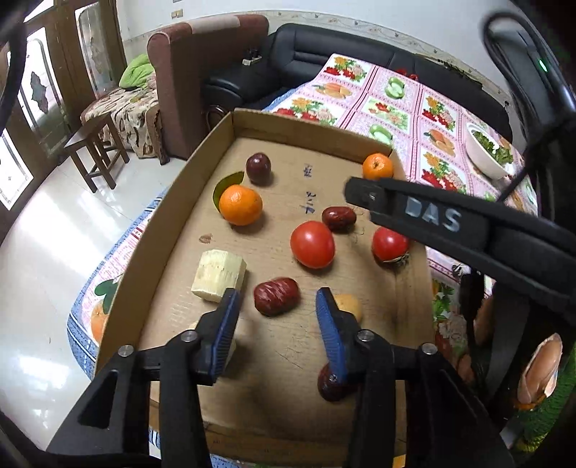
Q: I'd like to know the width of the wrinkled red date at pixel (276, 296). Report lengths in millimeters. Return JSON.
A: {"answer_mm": 31}
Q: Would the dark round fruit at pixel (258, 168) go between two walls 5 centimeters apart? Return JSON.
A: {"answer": true}
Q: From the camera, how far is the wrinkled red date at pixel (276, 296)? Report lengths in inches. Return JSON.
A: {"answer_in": 5.5}
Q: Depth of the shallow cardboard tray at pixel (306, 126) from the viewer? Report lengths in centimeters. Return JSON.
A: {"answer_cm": 23.5}
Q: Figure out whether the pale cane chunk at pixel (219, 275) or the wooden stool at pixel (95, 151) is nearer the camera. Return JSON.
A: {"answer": "pale cane chunk"}
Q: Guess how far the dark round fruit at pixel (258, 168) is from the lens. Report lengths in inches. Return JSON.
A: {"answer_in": 7.9}
